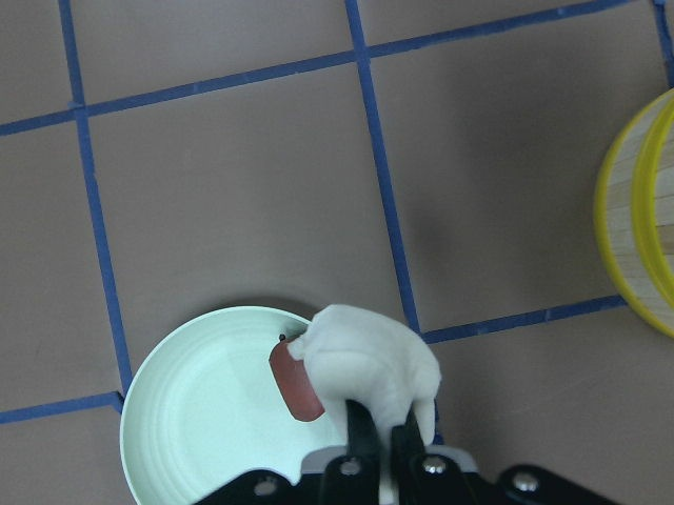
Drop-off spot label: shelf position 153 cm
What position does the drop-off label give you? The label gives shelf position 153 cm.
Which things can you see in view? I can see a pale plate, a reddish-brown object, a white object at my gripper, a yellow-and-white round object, blue grid lines and part of my gripper.
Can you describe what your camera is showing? My gripper is over a pale round plate with a reddish-brown object on it, holding something white, on a grey surface marked with a grid of blue lines, with a yellow-rimmed object at the right edge.
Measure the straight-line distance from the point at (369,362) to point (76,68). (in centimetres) About 39 cm
